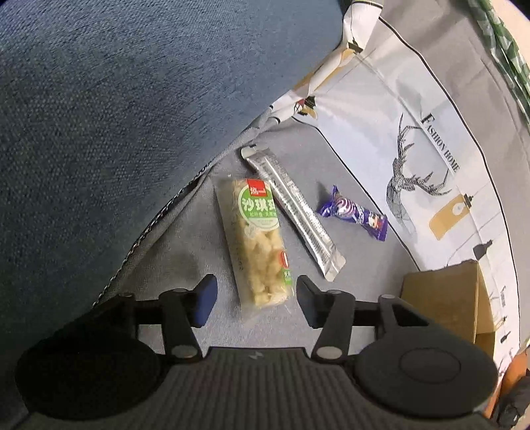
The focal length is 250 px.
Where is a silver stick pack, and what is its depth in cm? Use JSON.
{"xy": [291, 208], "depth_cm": 24.4}
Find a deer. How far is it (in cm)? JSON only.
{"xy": [398, 182], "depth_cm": 42.2}
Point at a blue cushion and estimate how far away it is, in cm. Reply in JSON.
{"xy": [132, 116], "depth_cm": 5.4}
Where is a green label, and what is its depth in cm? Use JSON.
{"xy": [257, 238], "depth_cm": 16.1}
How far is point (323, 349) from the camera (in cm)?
6.2
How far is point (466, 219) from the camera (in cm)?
41.6
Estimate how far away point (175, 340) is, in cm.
6.5
